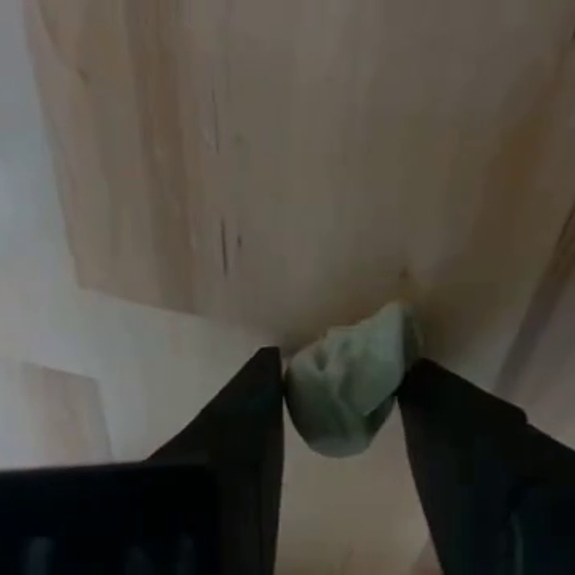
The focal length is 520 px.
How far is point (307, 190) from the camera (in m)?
0.085
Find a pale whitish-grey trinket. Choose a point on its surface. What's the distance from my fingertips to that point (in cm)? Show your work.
Where the fingertips would meet: at (372, 382), depth ≈ 11.0 cm
Pale whitish-grey trinket: at (352, 396), depth ≈ 9.1 cm
Forward = object depth − fingertip depth = 9.1 − 11.0 = -1.9 cm
Right of the fingertips ≈ -0.5 cm
Down from the fingertips ≈ -0.1 cm
Total distance = √(forward² + right² + down²) = √((-1.9)² + (-0.5)² + (-0.1)²) = 2.0 cm
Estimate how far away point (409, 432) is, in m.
0.100
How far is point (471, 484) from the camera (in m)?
0.074
